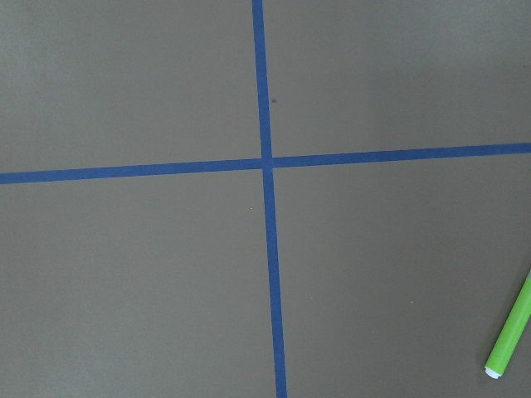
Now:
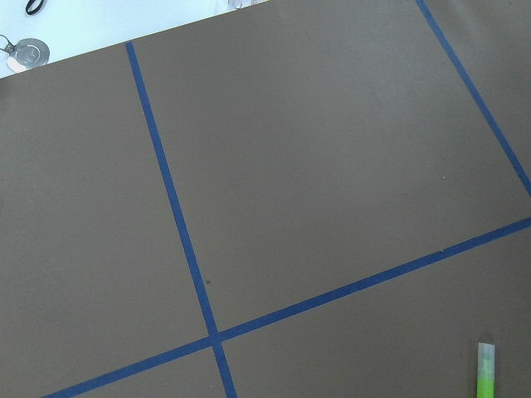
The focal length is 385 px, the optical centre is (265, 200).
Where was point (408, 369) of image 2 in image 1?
[455, 248]
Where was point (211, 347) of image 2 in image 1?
[260, 170]
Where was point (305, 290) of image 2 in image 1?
[376, 141]
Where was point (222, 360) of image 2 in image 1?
[269, 186]
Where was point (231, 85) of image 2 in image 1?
out of view
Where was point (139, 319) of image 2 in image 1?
[191, 120]
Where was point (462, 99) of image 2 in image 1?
out of view
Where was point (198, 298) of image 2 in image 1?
[259, 116]
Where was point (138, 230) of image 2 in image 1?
[209, 20]
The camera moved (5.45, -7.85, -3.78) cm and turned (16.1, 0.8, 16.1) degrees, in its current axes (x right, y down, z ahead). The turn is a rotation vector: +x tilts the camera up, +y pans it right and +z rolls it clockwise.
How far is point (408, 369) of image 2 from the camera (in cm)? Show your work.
In image 1: (455, 248)
Lens distortion: small
With the camera's turn undone = (455, 248) rotated by (-16.1, -0.8, -16.1) degrees = (481, 304)
Shift in x = 481 - 408 = 73 px
Pixels from centre = 481 - 265 = 216 px
Depth = (focal length * move right - pixels from centre * move ahead) / shift = (385 * 5.45 - 216 * (-3.78)) / 73 = (2098.25 - (-816.48)) / 73 = 2914.73 / 73 = 39.9 cm
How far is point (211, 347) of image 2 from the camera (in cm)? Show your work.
In image 1: (260, 170)
Lens distortion: small
With the camera's turn undone = (260, 170) rotated by (-16.1, -0.8, -16.1) degrees = (262, 281)
Shift in y = 281 - 347 = -66 px
Pixels from centre = 281 - 200 = 81 px
Depth = (focal length * move down - pixels from centre * move ahead) / shift = (385 * (-7.85) - 81 * (-3.78)) / (-66) = (-3022.25 - (-306.18)) / (-66) = -2716.07 / (-66) = 41.2 cm
